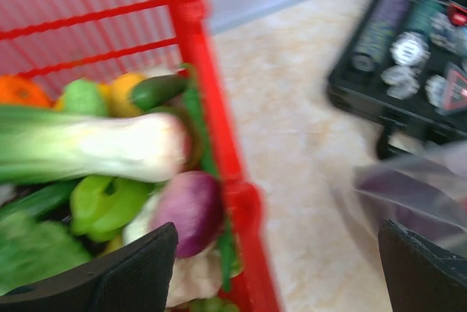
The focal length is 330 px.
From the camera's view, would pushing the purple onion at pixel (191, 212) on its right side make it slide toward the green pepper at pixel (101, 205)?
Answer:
yes
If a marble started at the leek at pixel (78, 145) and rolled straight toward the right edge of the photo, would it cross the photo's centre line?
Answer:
yes
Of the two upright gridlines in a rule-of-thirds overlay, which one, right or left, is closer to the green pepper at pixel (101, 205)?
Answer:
left
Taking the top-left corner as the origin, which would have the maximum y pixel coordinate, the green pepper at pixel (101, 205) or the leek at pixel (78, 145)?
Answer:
the green pepper
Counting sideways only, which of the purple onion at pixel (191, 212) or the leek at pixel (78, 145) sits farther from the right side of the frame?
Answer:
the leek
